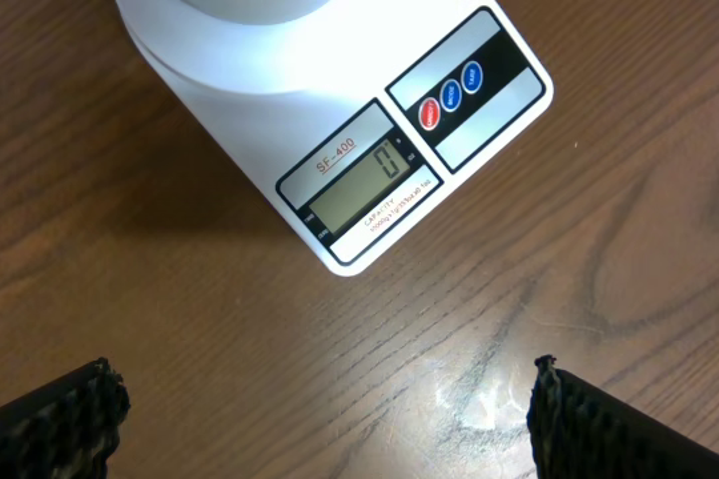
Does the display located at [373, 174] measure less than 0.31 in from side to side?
no

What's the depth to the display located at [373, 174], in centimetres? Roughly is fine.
22 cm

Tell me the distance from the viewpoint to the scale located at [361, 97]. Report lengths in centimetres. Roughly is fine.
21 cm

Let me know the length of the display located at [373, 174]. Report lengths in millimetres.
51 mm

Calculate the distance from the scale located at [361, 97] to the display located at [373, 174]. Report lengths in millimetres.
38 mm

